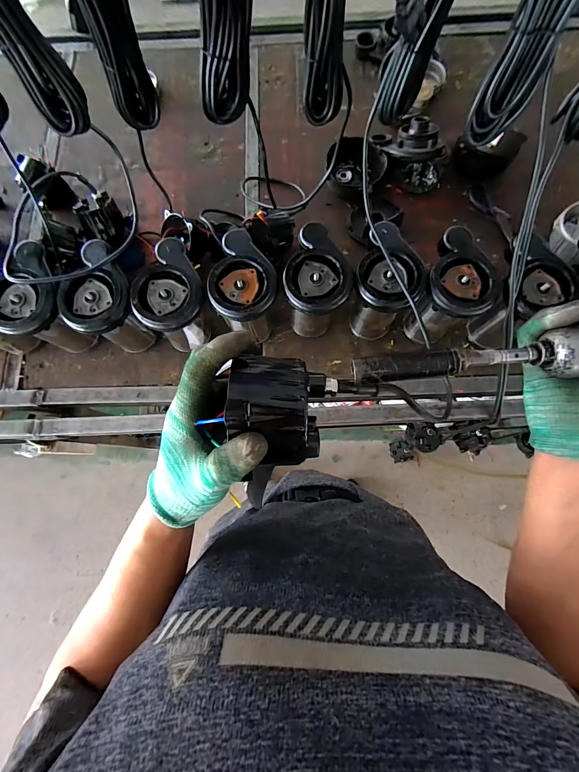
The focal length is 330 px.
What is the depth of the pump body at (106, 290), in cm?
66.1
